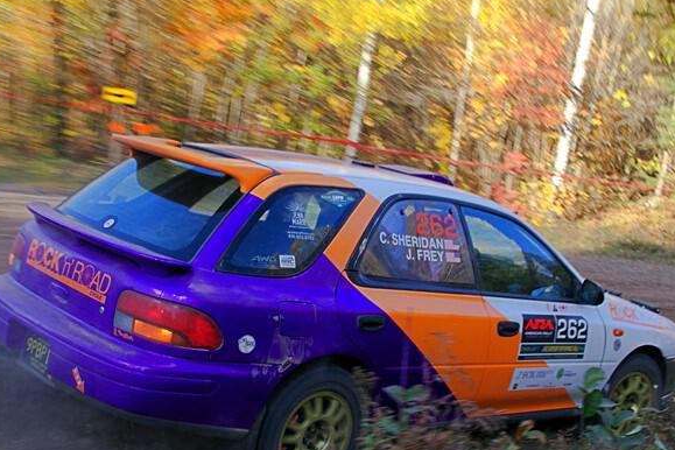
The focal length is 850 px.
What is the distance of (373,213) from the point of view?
4.68 m

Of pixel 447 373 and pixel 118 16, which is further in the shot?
pixel 118 16

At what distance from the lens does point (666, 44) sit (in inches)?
993

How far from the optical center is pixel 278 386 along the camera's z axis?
415 centimetres

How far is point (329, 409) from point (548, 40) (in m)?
19.6

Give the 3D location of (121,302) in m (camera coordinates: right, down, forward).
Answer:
(-1.02, 0.37, 4.02)

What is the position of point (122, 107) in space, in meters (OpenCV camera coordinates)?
(-3.87, -2.11, 15.46)

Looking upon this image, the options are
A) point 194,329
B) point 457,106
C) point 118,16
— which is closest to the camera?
point 194,329

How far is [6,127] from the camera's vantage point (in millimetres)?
14465

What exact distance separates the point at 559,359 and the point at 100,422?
286 centimetres

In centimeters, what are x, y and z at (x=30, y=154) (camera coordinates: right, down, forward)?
(-519, -119, 1449)

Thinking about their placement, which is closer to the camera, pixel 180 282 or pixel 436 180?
pixel 180 282

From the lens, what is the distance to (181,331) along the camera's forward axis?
3.91 metres

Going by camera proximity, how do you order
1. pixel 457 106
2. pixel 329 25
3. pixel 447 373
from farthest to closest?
pixel 457 106, pixel 329 25, pixel 447 373

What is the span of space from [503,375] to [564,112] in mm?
18038

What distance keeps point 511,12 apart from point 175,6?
9.63 meters

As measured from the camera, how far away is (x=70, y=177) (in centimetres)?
1343

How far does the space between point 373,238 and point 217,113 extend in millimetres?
13769

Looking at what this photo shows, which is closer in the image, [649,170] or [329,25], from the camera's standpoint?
[329,25]

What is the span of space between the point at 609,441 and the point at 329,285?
154cm

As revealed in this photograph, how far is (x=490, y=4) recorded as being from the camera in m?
21.5

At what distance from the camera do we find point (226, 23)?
16518mm

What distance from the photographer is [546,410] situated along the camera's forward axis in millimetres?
5530
